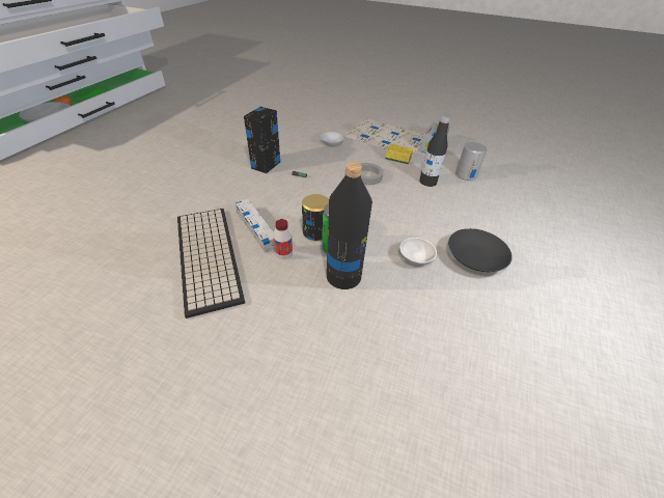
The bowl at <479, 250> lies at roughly 93.9 cm from the camera.
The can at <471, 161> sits 114.4 cm from the camera.
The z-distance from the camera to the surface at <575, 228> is 102.8 cm.
